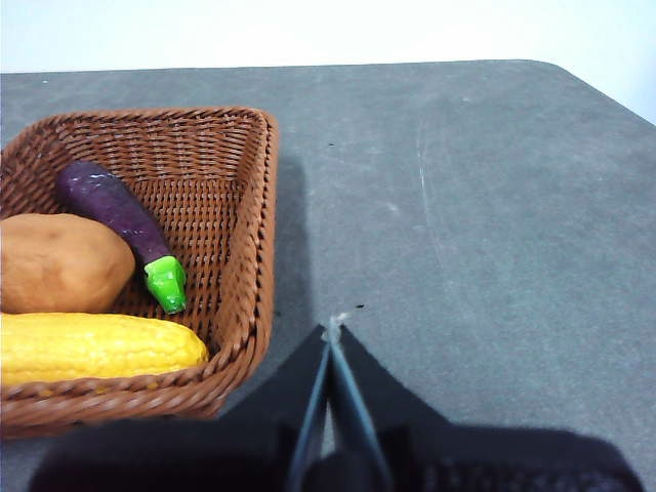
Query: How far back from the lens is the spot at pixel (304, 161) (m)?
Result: 0.454 m
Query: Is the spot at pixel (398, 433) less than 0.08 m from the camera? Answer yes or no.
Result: yes
